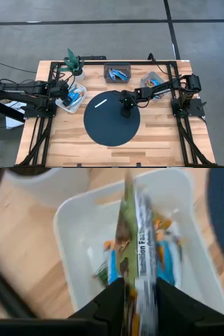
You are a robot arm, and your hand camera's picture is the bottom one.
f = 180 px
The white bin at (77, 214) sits 12.9 cm from the gripper's fingertips.
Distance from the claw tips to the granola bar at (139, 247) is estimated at 2.8 cm.
